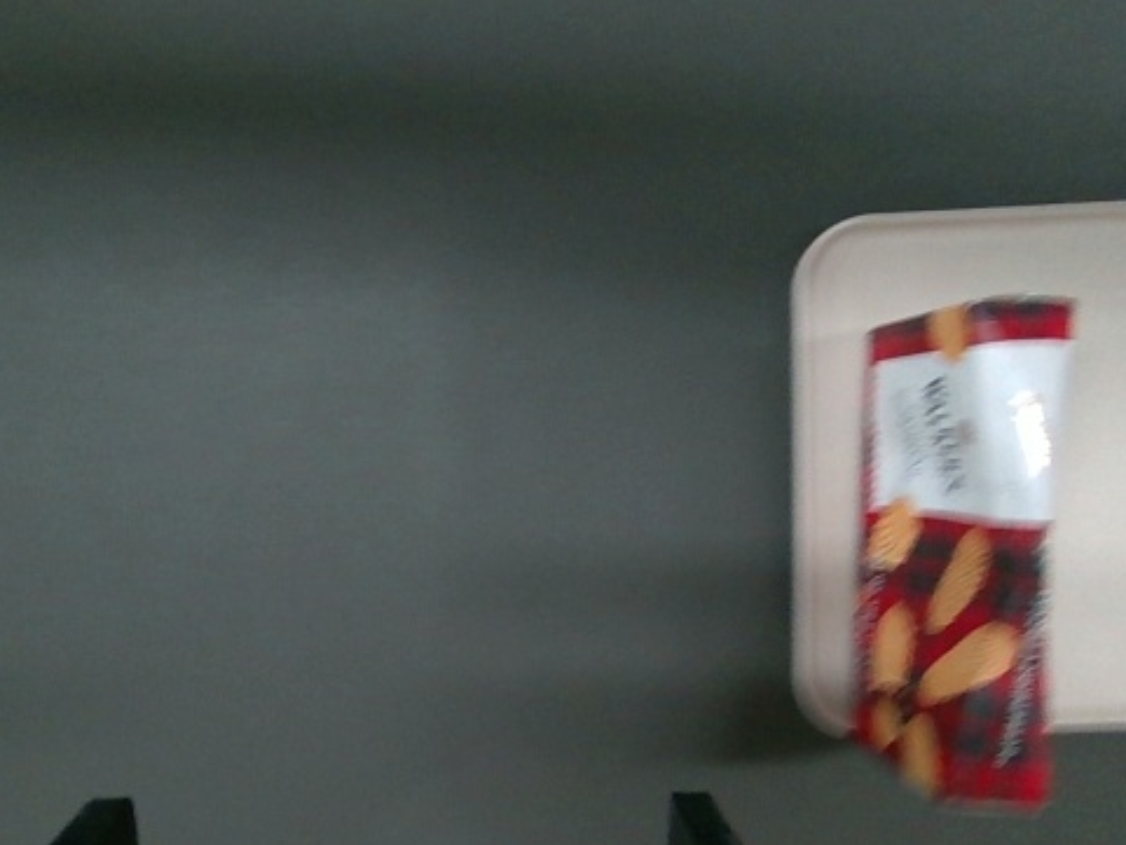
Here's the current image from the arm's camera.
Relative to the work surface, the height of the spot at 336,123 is 0 mm.
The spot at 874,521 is 53 mm above the work surface.
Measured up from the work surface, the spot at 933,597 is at 93 mm.
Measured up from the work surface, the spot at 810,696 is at 20 mm.
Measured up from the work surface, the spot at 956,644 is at 108 mm.
